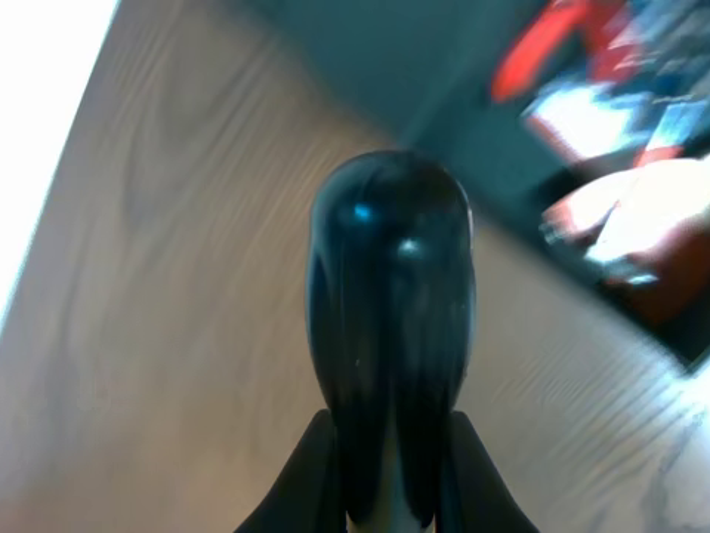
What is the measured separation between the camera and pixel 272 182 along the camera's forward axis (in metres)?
0.378

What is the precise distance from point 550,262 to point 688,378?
10.9cm

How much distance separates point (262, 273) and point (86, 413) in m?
0.258

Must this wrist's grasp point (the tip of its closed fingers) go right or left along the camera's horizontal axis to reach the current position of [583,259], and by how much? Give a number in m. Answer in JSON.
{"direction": "right", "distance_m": 0.134}

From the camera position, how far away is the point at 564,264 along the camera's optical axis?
299 millimetres

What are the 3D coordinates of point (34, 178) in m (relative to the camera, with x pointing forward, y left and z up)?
(0.459, 0.287, 0.079)

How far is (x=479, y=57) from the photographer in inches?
11.96

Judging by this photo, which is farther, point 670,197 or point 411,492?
point 670,197

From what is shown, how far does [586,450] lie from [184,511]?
0.365 metres

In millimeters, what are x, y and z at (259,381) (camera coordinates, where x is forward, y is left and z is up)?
(408, 78, -95)

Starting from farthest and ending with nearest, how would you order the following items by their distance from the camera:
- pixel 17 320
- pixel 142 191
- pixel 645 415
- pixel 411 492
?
pixel 17 320, pixel 142 191, pixel 645 415, pixel 411 492

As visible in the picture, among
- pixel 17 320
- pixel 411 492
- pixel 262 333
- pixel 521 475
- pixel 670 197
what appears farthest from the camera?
pixel 17 320

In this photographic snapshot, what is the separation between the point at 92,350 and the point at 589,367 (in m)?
0.442

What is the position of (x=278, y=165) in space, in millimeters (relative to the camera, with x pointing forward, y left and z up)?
(374, 57, 77)

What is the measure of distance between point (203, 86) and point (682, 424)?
1.379 ft

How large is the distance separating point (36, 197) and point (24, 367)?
182 mm

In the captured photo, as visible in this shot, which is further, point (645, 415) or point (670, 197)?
point (645, 415)

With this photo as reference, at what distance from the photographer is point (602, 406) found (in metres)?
0.300

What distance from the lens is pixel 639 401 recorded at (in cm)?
29.1

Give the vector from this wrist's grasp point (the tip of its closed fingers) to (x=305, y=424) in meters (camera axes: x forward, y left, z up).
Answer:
(0.300, 0.048, -0.094)

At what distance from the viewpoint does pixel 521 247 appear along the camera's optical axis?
12.16 inches

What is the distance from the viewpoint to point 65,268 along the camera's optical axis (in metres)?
0.481

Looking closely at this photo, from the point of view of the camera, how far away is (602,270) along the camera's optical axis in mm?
284

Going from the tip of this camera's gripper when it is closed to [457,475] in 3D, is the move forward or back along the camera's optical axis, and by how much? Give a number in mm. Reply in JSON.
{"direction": "back", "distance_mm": 29}

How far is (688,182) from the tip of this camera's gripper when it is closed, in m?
0.247

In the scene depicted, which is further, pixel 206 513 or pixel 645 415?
pixel 206 513

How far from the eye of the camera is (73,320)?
487mm
